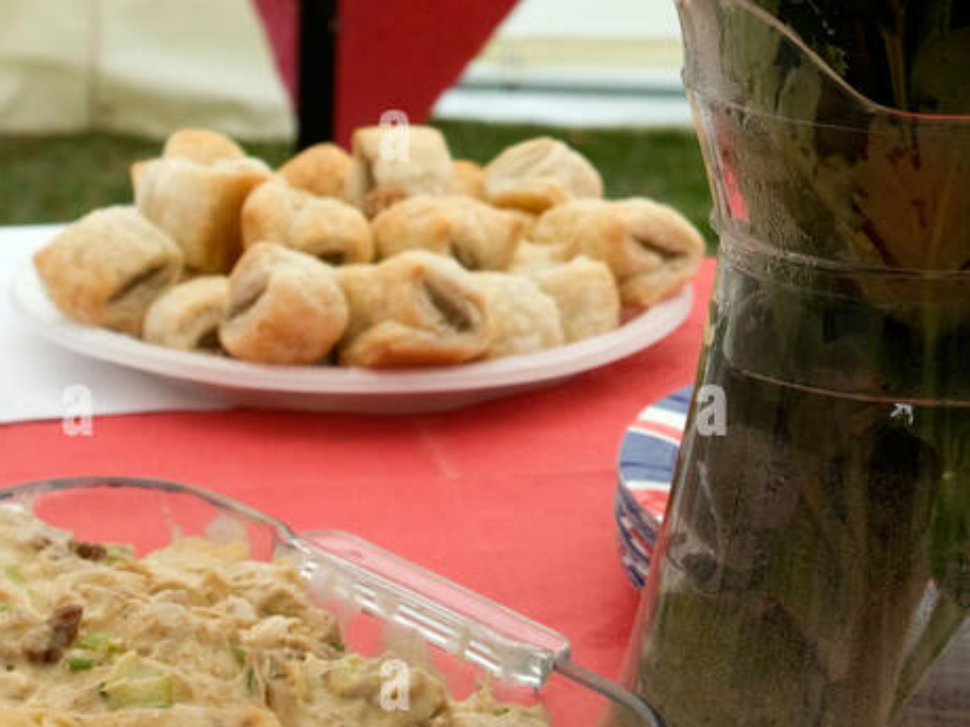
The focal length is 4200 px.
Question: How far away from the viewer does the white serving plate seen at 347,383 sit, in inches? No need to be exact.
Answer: 53

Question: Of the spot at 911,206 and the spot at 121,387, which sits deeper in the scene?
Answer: spot at 121,387

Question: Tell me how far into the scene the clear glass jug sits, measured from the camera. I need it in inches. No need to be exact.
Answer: 38

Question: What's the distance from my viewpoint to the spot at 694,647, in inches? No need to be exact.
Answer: 39

